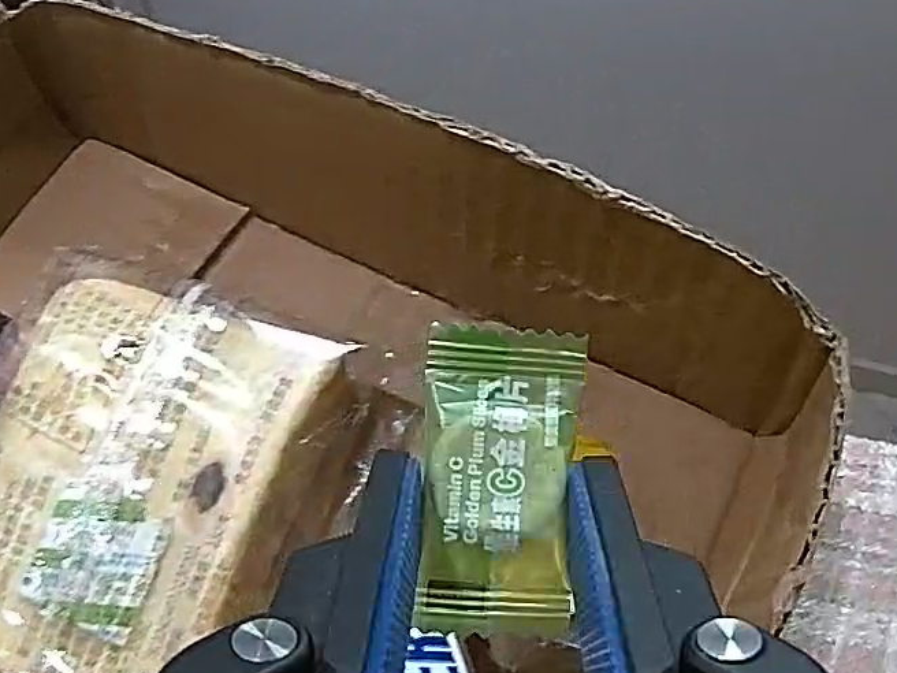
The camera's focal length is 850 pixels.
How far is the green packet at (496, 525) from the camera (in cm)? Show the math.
Actual span ≈ 4.8 cm
Edge pixels: (491, 632), (507, 330)
Span in the image = √((507 − 491)² + (632 − 330)²) = 302 px
Distance = focal length × actual span / span in the image = 850 × 4.8 / 302 = 13.5 cm
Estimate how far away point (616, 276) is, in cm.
19.2
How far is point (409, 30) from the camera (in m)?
0.699
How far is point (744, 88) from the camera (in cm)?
64.2
